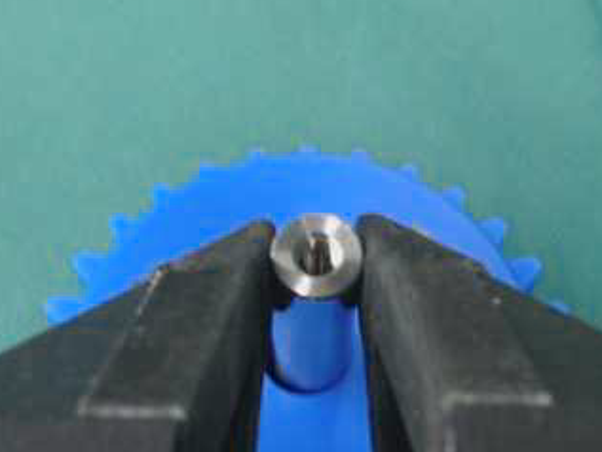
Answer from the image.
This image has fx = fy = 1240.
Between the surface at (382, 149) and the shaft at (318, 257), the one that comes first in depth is the shaft at (318, 257).
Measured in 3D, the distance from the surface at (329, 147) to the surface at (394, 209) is 5.6 cm.
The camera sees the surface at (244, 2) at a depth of 25.2 cm.
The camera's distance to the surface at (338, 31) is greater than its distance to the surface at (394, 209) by 6.5 cm.
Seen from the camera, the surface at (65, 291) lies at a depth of 22.5 cm.
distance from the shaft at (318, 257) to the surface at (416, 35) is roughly 10.1 cm
